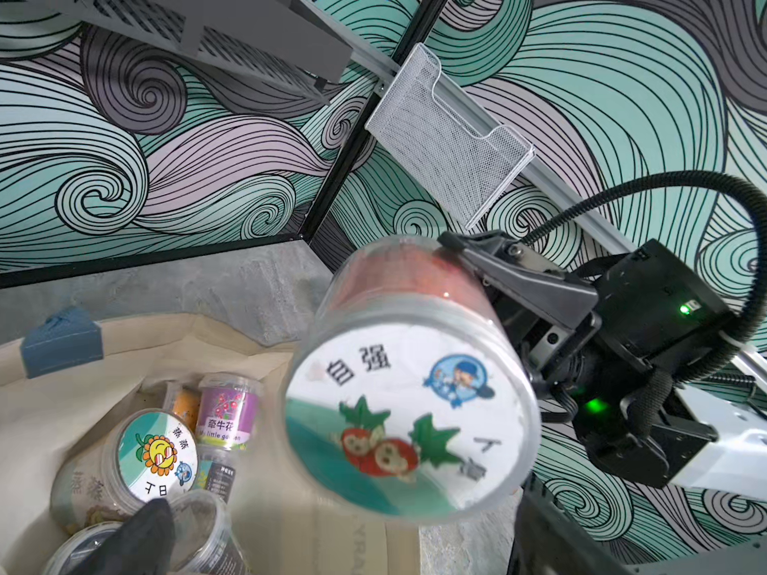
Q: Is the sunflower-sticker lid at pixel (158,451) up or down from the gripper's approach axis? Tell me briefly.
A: Move down.
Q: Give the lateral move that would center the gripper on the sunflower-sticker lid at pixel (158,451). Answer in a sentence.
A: The left/right gap between the gripper fingers and the sunflower-sticker lid at pixel (158,451) measures 6.2 inches left.
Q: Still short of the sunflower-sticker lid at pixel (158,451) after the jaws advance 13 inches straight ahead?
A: No
